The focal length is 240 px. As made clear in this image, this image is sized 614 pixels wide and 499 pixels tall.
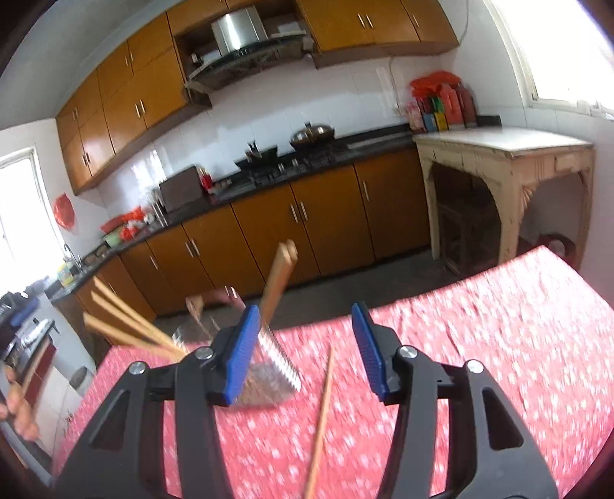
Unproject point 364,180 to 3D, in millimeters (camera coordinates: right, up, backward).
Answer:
(339, 402, -1290)

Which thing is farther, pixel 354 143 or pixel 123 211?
pixel 123 211

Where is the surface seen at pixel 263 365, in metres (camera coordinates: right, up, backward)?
(-0.052, -0.142, -0.263)

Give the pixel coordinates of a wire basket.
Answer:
(269,380)

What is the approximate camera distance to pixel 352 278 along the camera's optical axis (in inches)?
61.06

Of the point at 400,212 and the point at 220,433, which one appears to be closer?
the point at 220,433

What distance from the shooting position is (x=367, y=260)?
1.539 meters

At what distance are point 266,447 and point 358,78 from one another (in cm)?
209.0

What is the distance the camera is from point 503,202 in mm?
561

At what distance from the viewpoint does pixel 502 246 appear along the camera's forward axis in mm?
628

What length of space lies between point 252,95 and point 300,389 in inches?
75.59

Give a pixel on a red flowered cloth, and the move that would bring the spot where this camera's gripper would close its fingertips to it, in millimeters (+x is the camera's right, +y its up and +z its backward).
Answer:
(480,326), offset (276, -85, -156)

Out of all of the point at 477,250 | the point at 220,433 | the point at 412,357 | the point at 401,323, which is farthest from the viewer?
the point at 477,250

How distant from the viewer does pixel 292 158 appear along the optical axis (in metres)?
1.526

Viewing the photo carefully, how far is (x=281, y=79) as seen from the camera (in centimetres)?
147.8

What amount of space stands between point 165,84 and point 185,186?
35.46 inches

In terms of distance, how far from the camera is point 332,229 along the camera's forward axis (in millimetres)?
1426

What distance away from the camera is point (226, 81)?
1.377 meters

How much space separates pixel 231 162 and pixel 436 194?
153.6 cm
